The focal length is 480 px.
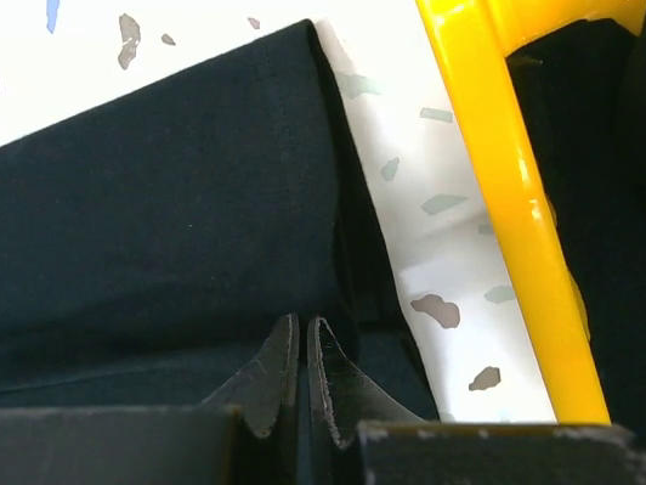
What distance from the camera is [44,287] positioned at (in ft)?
0.728

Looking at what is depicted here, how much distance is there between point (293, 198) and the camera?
18.2 cm

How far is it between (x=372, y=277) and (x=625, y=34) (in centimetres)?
10.8

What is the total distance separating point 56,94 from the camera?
7.71 inches

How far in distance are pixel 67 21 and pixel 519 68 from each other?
0.164m

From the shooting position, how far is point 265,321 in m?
0.202

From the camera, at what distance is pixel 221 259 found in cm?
19.6

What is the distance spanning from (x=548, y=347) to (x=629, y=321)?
0.058 meters

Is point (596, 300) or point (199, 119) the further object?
point (199, 119)

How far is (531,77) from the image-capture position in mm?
132

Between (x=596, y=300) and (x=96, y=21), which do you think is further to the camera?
(x=96, y=21)

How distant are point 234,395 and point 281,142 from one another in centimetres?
11.3

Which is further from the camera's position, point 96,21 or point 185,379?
point 185,379

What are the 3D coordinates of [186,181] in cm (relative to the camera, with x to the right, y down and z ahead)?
(-5.5, -2.4, 19.1)

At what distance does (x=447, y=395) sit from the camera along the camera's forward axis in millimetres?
200

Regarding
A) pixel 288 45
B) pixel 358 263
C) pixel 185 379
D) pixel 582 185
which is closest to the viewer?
pixel 582 185

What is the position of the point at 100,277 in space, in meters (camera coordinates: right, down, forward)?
(-0.101, 0.016, 0.213)

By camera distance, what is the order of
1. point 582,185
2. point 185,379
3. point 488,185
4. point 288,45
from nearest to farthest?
1. point 488,185
2. point 582,185
3. point 288,45
4. point 185,379

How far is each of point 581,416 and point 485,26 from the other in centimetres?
9.3

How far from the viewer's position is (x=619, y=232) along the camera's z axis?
14.4 centimetres

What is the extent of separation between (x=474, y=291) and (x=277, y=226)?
0.078 meters

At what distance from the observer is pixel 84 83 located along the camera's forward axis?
0.190 meters

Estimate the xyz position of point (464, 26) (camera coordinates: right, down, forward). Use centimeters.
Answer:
(2.7, -4.1, 9.3)
